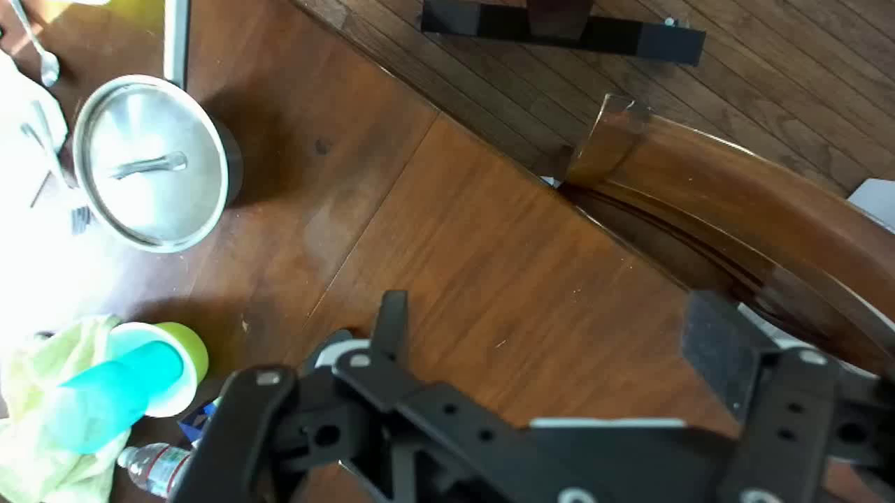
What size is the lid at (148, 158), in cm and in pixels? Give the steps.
Actual size: about 19.3 cm
Endpoints: (114, 80), (188, 247)
Apparent size = sqrt((188 - 114)^2 + (247 - 80)^2) = 183 px
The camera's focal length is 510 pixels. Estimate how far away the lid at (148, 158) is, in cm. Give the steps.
Distance = focal length * actual size / apparent size = 510 * 19.3 / 183 = 53.8 cm
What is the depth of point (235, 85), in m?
0.624
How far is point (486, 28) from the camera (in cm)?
122.2
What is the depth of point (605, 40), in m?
1.211
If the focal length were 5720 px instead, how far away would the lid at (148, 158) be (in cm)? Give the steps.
Distance = focal length * actual size / apparent size = 5720 * 19.3 / 183 = 603.3 cm
